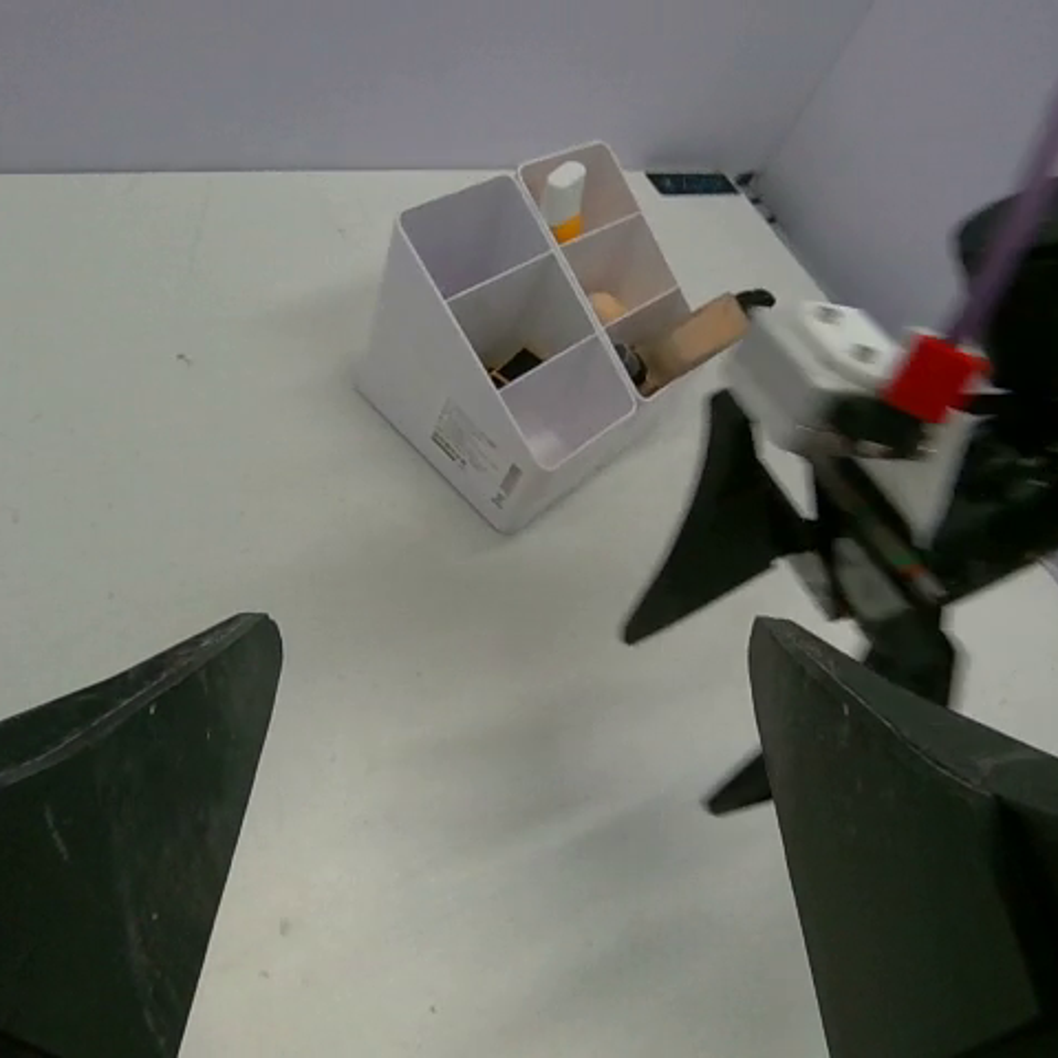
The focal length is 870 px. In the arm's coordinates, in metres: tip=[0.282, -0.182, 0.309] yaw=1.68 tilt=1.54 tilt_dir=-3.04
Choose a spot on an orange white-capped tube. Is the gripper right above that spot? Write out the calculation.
Orange white-capped tube: pixel (565, 186)
Spot straight below the gripper: (281, 967)
Error right in the image ~ 0.066 m
Error up in the image ~ 0.390 m
Image right, in the arm's axes = (cos(yaw), sin(yaw)) = (cos(1.68), sin(1.68)) = (-0.109, 0.994)
Image up, in the arm's axes = (-sin(yaw), cos(yaw)) = (-0.994, -0.109)
Move = error right * image right + error up * image up = 0.066 * (-0.109, 0.994) + 0.390 * (-0.994, -0.109) = (-0.395, 0.023) m
New position = tip + move = (0.282, -0.182) + (-0.395, 0.023) = (-0.113, -0.159) m
Distance to move = sqrt((-0.395)**2 + 0.023**2) = 0.396 m
Lined up (within 0.02 m)? 0.396 >= 0.02, so no
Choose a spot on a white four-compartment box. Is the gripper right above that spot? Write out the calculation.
White four-compartment box: pixel (481, 287)
Spot straight below the gripper: (281, 967)
Error right in the image ~ 0.030 m
Error up in the image ~ 0.324 m
Image right, in the arm's axes = (cos(yaw), sin(yaw)) = (cos(1.68), sin(1.68)) = (-0.109, 0.994)
Image up, in the arm's axes = (-sin(yaw), cos(yaw)) = (-0.994, -0.109)
Move = error right * image right + error up * image up = 0.030 * (-0.109, 0.994) + 0.324 * (-0.994, -0.109) = (-0.325, -0.005) m
New position = tip + move = (0.282, -0.182) + (-0.325, -0.005) = (-0.043, -0.187) m
Distance to move = sqrt((-0.325)**2 + (-0.005)**2) = 0.325 m
Lined up (within 0.02 m)? 0.325 >= 0.02, so no
